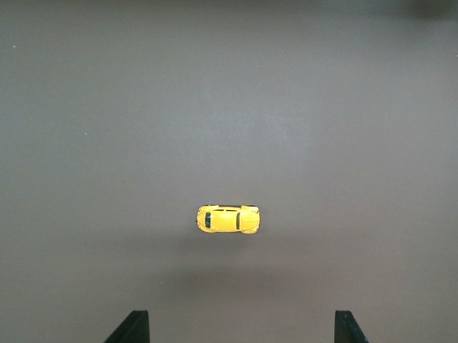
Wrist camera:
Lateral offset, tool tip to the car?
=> Left: 4.8 cm
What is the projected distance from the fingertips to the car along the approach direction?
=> 35.9 cm
